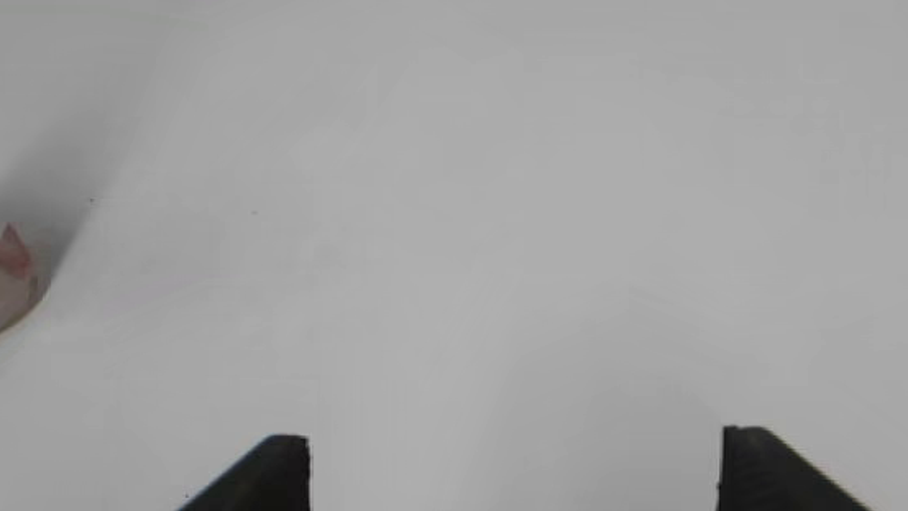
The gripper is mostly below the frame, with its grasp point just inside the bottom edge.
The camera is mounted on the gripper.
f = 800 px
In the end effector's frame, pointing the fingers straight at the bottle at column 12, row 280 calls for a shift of 0.24 m left and 0.07 m down.
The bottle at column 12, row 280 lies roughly 0.38 m from the fingertips.
